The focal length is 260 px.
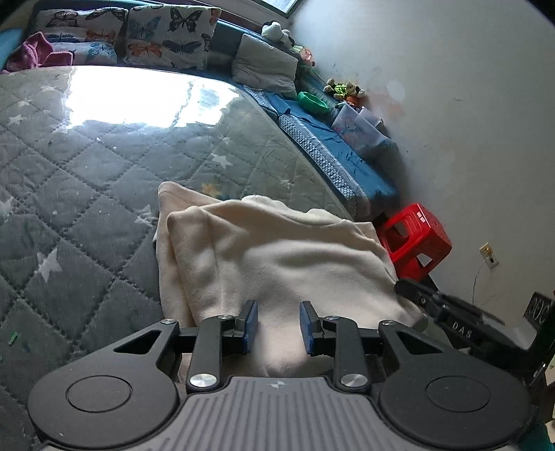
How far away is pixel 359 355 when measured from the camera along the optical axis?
75 mm

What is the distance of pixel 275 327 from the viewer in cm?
16.4

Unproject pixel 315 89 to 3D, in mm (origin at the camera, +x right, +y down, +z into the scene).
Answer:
(309, -1353, 1943)

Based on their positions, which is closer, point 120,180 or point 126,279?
point 126,279

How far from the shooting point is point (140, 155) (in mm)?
217

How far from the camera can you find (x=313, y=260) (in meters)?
0.22

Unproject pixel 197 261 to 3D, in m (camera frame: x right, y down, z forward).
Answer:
(-0.053, 0.011, 0.158)

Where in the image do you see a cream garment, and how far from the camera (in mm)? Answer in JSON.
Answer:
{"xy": [277, 250], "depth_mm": 208}

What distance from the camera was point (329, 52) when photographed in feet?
6.41

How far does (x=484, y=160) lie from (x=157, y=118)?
1.99 m

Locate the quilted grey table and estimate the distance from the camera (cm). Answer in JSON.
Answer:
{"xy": [86, 166], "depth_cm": 17.3}

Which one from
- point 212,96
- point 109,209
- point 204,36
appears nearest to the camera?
point 109,209

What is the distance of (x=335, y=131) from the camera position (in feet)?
6.03

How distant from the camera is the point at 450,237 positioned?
1.62 meters

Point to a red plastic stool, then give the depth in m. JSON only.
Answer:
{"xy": [412, 239], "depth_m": 1.274}

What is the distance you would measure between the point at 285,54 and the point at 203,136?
2013 mm

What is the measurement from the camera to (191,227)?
0.546 feet

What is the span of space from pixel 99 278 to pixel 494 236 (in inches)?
81.57

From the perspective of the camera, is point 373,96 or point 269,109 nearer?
point 269,109

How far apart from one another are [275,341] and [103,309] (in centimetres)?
11.1
